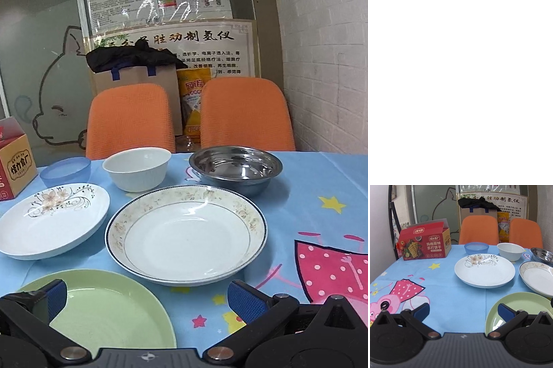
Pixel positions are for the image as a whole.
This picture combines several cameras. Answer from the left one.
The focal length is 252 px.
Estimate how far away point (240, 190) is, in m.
0.332
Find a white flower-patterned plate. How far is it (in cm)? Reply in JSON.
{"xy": [52, 222], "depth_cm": 36.9}
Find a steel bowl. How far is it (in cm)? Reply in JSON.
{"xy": [237, 168], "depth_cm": 39.3}
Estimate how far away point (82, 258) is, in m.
0.291
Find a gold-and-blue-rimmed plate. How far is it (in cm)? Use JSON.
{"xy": [186, 235], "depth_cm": 30.1}
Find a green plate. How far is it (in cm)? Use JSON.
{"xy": [112, 312], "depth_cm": 21.8}
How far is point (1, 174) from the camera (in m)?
0.445
